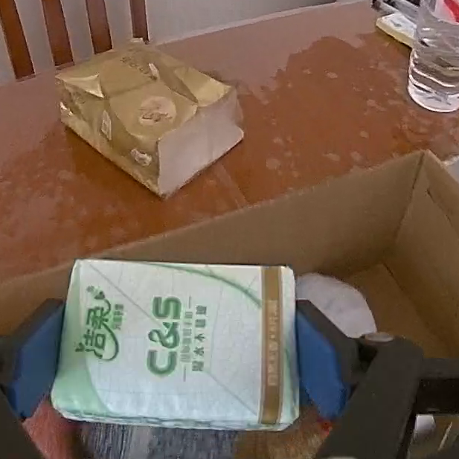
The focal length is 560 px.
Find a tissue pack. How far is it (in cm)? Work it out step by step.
Position in the image: (175, 353)
Opposite edges: (174, 428), (181, 263)
Size in pixels = sqrt((181 - 174)**2 + (428 - 263)**2) = 165 px
Actual size ~ 4.1 cm
Distance from the camera = focal length * actual size / size in pixels = 560 * 4.1 / 165 = 13.9 cm
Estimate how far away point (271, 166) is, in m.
0.44
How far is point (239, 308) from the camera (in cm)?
13.2
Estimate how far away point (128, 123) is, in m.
0.40
